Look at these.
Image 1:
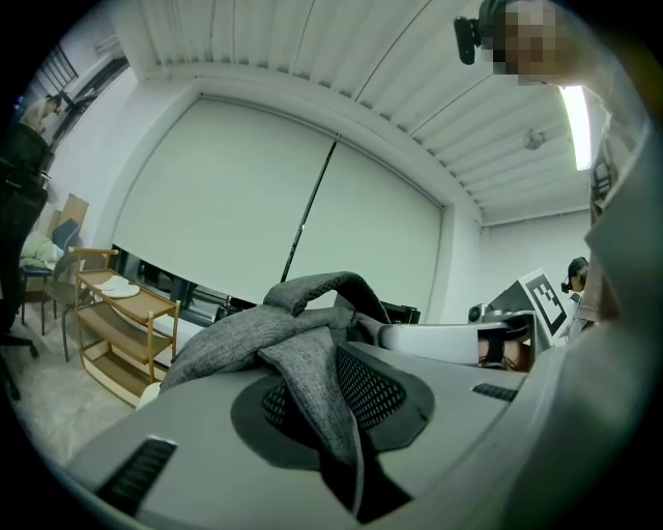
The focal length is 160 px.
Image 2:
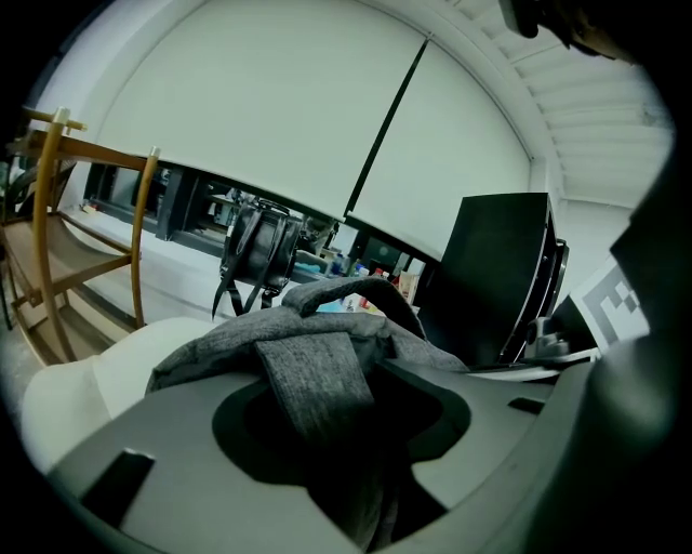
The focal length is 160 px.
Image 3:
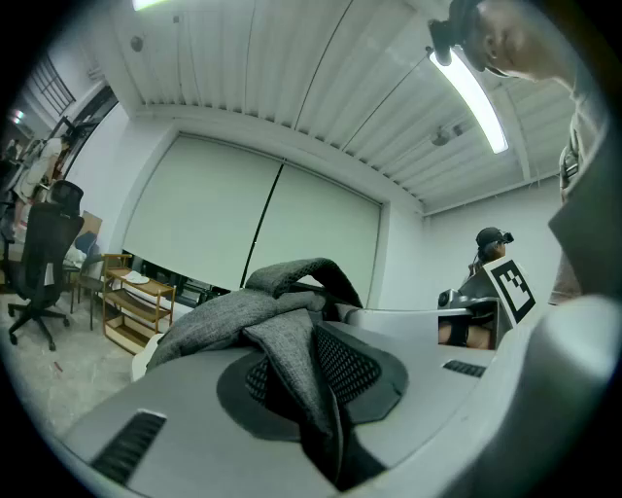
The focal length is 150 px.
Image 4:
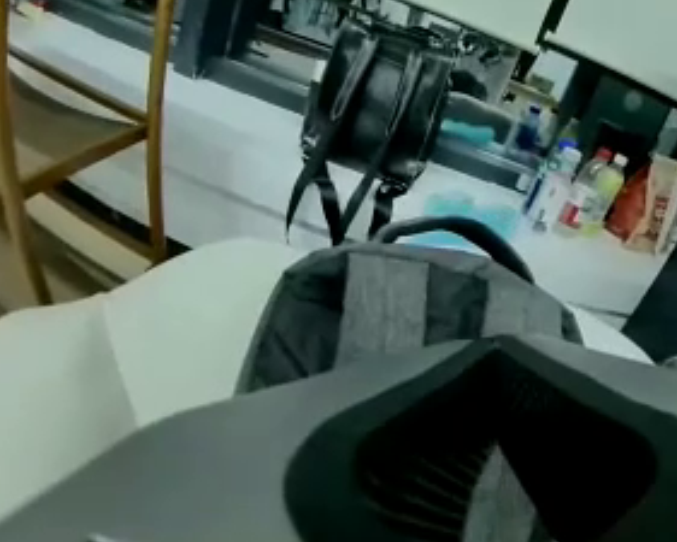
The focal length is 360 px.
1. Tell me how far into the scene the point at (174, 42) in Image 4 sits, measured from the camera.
Roughly 0.87 meters.
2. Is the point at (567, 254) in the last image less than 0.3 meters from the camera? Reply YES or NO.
NO
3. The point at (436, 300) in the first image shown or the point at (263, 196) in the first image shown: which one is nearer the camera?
The point at (263, 196) in the first image shown, by the look of it.
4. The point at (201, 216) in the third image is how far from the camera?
The camera is 1.44 meters from the point at (201, 216) in the third image.
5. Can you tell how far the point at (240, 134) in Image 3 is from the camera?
That's 1.47 meters.
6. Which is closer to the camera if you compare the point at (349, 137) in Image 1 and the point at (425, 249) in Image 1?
Going with the point at (349, 137) in Image 1.
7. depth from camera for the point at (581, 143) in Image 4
About 0.93 meters.
